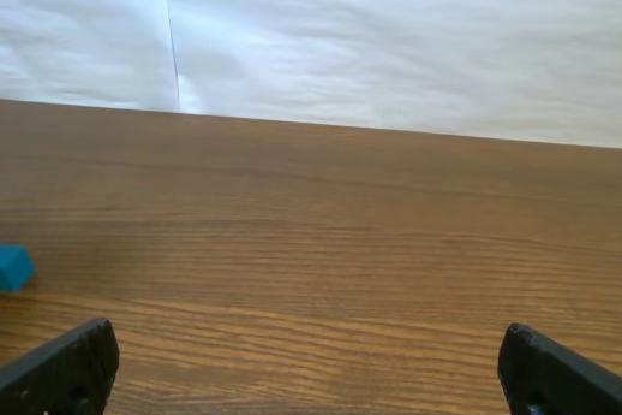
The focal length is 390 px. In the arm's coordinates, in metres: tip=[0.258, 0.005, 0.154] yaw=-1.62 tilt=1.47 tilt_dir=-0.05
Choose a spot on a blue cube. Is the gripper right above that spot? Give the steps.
Blue cube: pixel (3, 267)
Where the gripper would land: below the picture
Error right in the picture ~ -0.234 m
Error up in the picture ~ 0.161 m
Picture right, in the arm's axes = (cos(yaw), sin(yaw)) = (cos(-1.62), sin(-1.62)) = (-0.049, -0.999)
Picture up, in the arm's axes = (-sin(yaw), cos(yaw)) = (0.999, -0.049)
Move = error right * picture right + error up * picture up = -0.234 * (-0.049, -0.999) + 0.161 * (0.999, -0.049) = (0.172, 0.226) m
New position = tip + move = (0.258, 0.005) + (0.172, 0.226) = (0.430, 0.231) m
Distance to move = sqrt(0.172**2 + 0.226**2) = 0.284 m
Lined up (within 0.02 m)? 0.284 >= 0.02, so no
